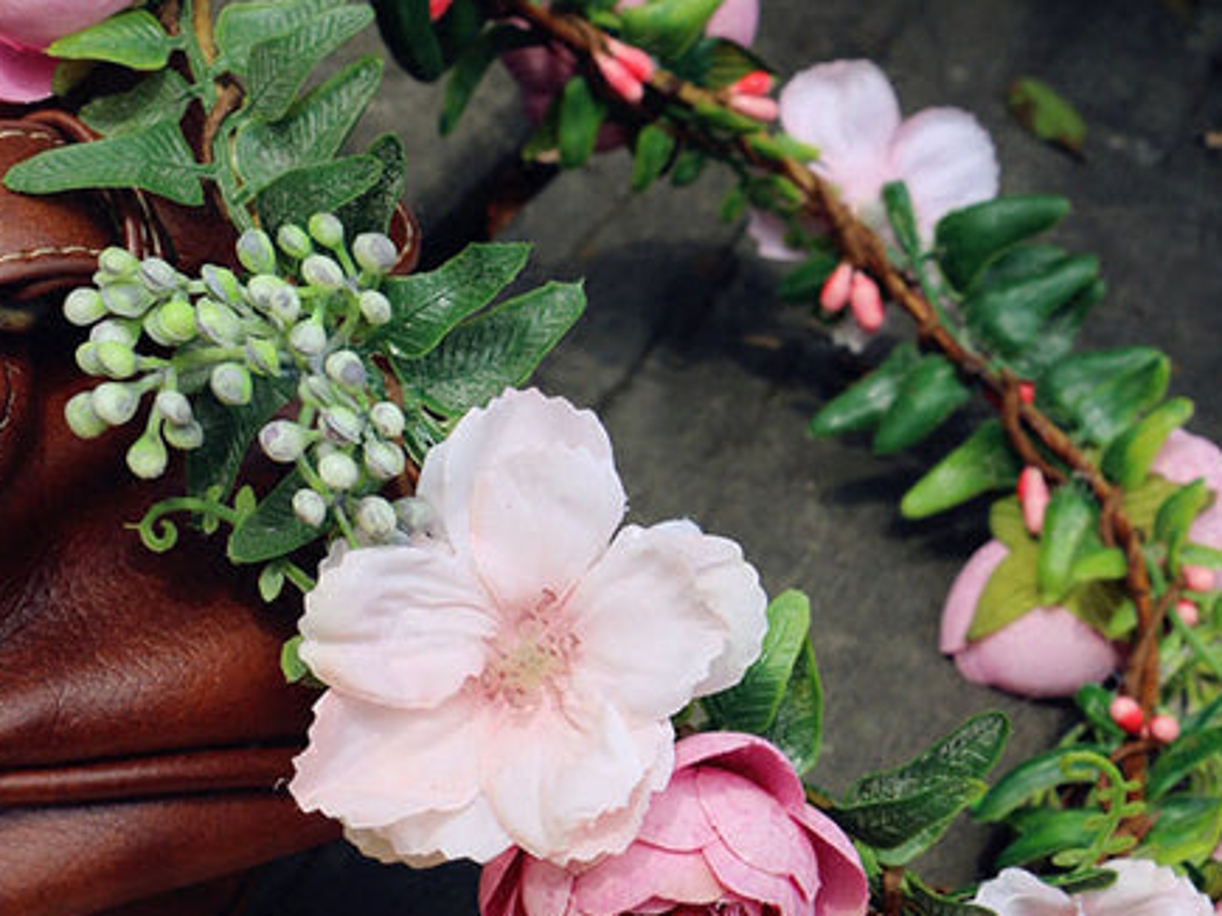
<question>Find the depth of the green berry cluster at (x=257, y=366).
(a) 32.7 cm (b) 17.0 cm</question>
<answer>a</answer>
<question>what is distance of the pink peony flower at (x=518, y=650) to the camera
(a) 53.1 cm (b) 33.8 cm</question>
<answer>b</answer>
<question>Which is further off, the spot at (x=580, y=467) or the spot at (x=577, y=181)?
(a) the spot at (x=580, y=467) (b) the spot at (x=577, y=181)</question>
<answer>b</answer>
<question>How far back from the lens is the flower crown?
(a) 14.9 cm (b) 10.0 cm (c) 22.2 cm (d) 33.1 cm</question>
<answer>d</answer>
<question>I'm checking: the spot at (x=939, y=327) further than 24 cm from the camera?
(a) Yes (b) No</question>
<answer>a</answer>
<question>Can you estimate how far the green berry cluster at (x=257, y=366) is from the pink peony flower at (x=518, y=650)?
(a) 2.7 cm (b) 14.1 cm (c) 4.6 cm (d) 8.1 cm</question>
<answer>c</answer>
<question>Tell me the distance from the viewpoint to the spot at (x=740, y=805).
(a) 10.7 cm (b) 19.1 cm (c) 34.0 cm</question>
<answer>c</answer>
